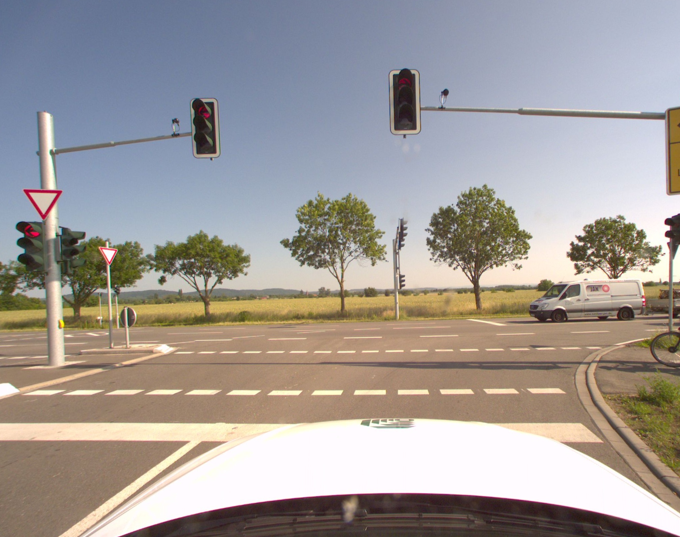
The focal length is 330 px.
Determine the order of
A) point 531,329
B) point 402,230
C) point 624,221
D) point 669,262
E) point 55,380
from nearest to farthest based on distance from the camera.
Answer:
point 55,380, point 669,262, point 531,329, point 402,230, point 624,221

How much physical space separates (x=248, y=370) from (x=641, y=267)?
37.7 metres

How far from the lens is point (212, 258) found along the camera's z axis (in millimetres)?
35654

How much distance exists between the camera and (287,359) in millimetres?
8376

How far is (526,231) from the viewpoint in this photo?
30.5m

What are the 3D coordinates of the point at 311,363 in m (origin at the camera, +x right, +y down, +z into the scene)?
(-0.61, 2.20, 7.60)

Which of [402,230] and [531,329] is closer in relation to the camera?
[531,329]

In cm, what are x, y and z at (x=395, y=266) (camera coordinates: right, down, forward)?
(439, -12, 2483)

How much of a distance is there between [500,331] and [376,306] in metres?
28.1

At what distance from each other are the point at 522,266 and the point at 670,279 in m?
25.0

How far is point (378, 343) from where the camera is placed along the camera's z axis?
1062 cm

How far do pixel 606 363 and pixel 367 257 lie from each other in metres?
29.5

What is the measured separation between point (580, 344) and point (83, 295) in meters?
45.8

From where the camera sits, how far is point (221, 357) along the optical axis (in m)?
8.97

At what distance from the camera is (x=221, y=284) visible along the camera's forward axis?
40009 millimetres

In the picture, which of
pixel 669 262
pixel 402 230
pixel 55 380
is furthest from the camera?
pixel 402 230

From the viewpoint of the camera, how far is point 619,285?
15.8 metres

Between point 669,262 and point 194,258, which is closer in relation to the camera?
point 669,262

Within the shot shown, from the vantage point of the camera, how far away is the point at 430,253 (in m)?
34.6

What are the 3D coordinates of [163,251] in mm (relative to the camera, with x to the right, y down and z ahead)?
(-16469, -1435, 33836)

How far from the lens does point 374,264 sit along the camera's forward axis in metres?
35.1

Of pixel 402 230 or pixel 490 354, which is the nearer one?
pixel 490 354

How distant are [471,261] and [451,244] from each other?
3814mm
